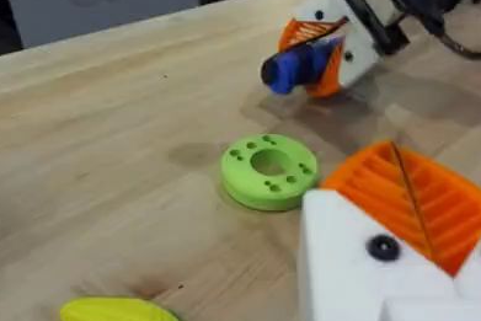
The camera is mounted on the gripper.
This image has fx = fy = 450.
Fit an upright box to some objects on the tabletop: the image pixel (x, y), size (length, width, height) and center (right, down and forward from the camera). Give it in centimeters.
- green ring: [272, 172]; [8.4, 8.2, 2.1]; [2.7, 1.3, 41.1] cm

